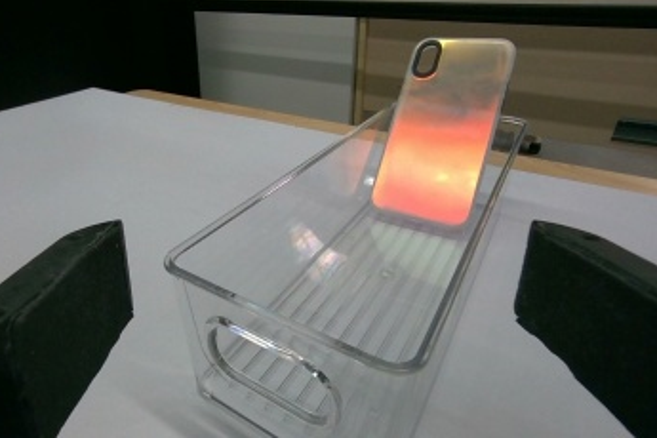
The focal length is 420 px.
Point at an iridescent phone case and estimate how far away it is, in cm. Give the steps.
Pixel: (442, 124)
Endpoints: (417, 218), (468, 38)
Size in pixels = √((468 - 417)² + (218 - 38)²) = 187 px
Physical size ≈ 14.2 cm
Depth = focal length · physical size / size in pixels = 420 · 14.2 / 187 = 31.9 cm
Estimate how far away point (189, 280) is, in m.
0.15
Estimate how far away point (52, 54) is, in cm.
133.3
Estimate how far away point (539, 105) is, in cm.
123.6
